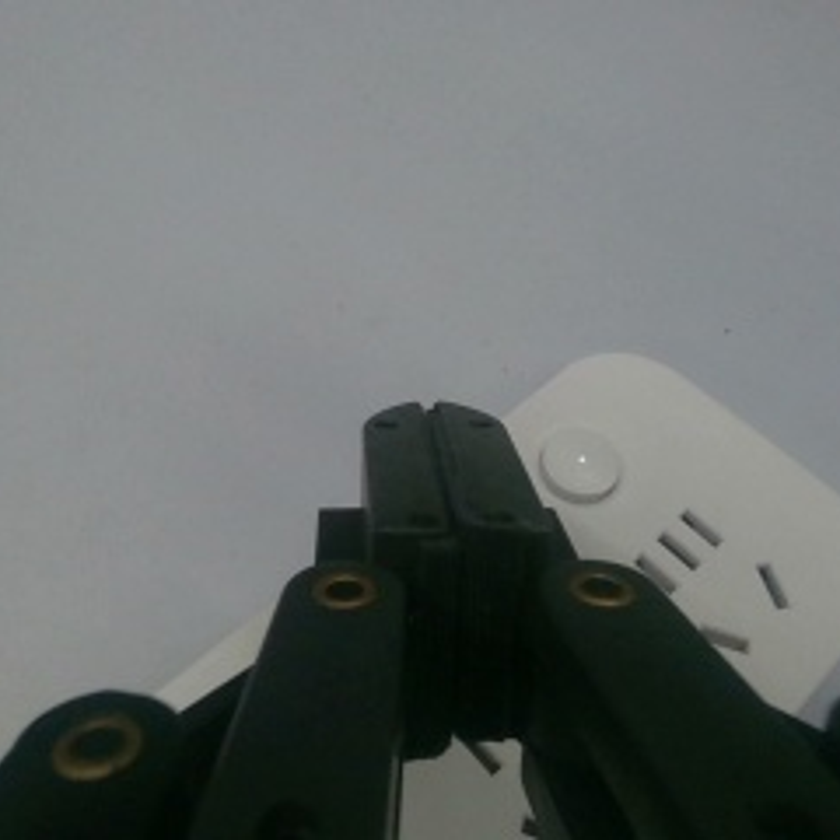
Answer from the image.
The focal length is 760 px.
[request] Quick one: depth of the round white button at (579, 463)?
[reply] It's 0.136 meters away.
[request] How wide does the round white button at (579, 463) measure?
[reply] That'd be about 0.014 meters.
